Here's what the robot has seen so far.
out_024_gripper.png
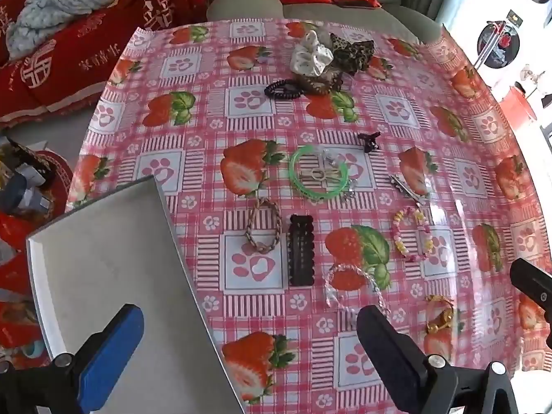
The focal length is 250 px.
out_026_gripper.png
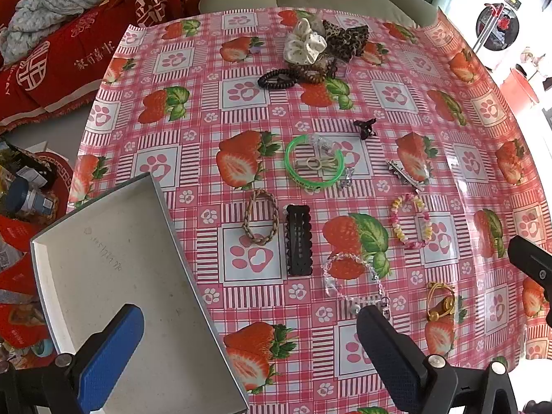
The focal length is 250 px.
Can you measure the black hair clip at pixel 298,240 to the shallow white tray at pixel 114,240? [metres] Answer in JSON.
{"value_m": 0.234}
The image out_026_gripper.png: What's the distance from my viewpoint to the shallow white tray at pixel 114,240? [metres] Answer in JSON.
{"value_m": 0.301}
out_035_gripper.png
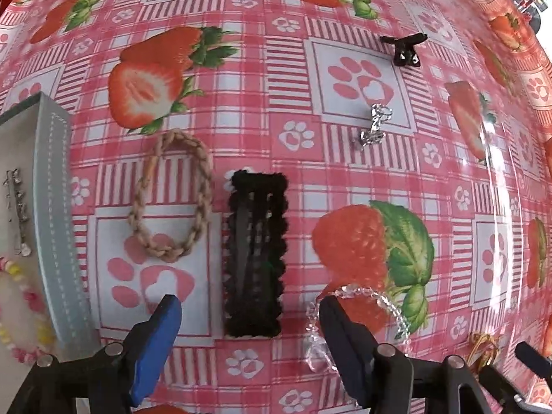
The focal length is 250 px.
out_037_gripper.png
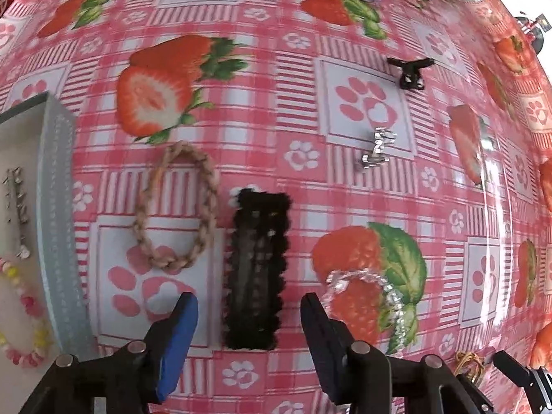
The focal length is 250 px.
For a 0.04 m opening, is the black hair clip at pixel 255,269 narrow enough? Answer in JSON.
{"value": true}
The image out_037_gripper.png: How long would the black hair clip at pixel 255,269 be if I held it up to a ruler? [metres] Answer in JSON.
{"value_m": 0.079}
